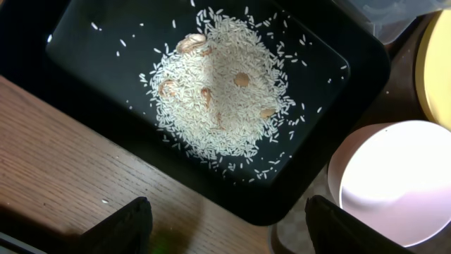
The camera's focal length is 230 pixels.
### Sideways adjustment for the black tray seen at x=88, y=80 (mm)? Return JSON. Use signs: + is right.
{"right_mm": -127}

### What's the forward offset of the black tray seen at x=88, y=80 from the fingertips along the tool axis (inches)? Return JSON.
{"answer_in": 5.3}

